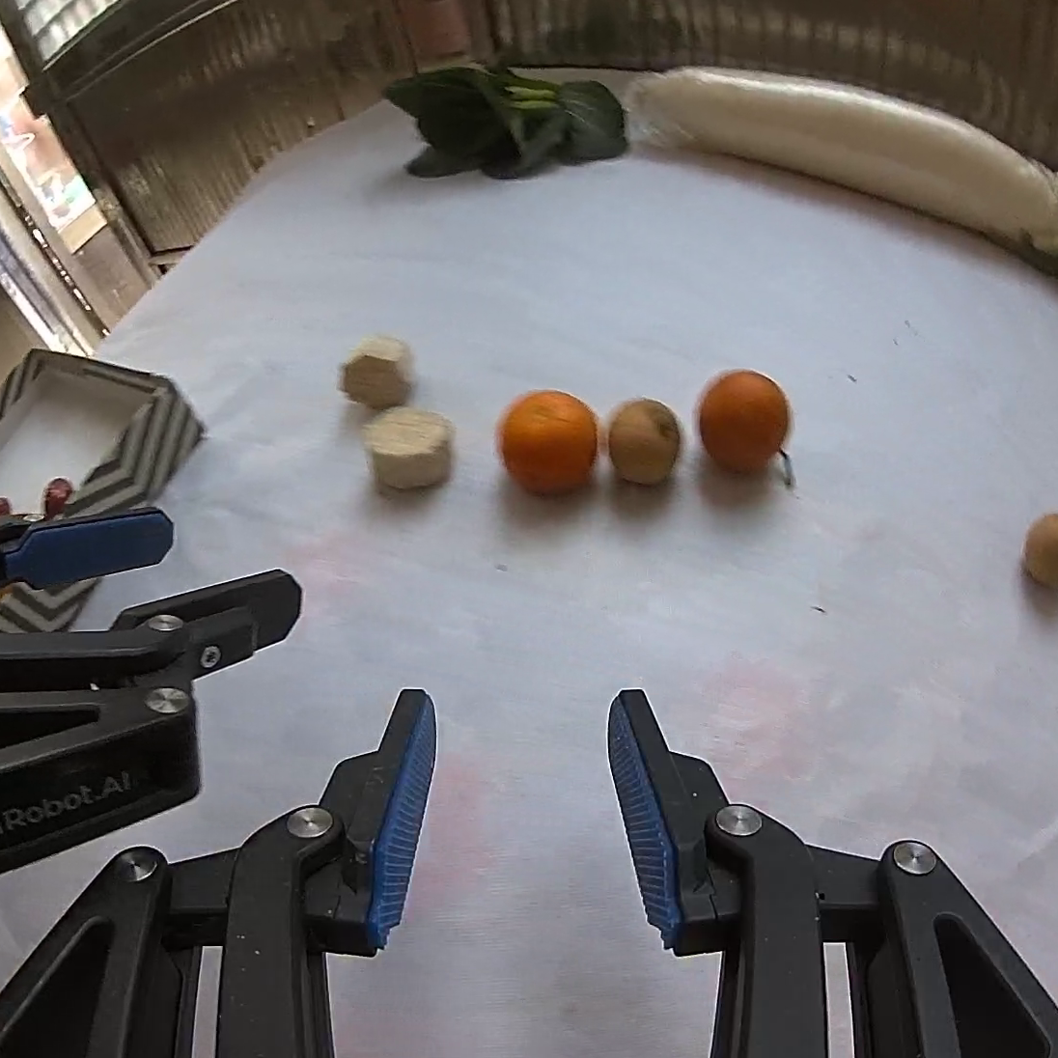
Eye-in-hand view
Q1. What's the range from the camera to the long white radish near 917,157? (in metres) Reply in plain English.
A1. The long white radish near 917,157 appears at a camera distance of 0.219 metres.

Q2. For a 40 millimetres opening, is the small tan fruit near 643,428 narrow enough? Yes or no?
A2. Yes.

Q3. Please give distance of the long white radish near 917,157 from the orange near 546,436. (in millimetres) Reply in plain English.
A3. The 3D distance between the long white radish near 917,157 and the orange near 546,436 comes to 292 millimetres.

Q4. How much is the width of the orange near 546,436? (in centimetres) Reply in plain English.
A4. The orange near 546,436 measures 3.1 centimetres across.

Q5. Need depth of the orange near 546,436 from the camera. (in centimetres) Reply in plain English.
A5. The camera is separated from the orange near 546,436 by 17.8 centimetres.

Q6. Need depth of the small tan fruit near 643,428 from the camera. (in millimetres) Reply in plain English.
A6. The small tan fruit near 643,428 lies at roughly 174 millimetres from the camera.

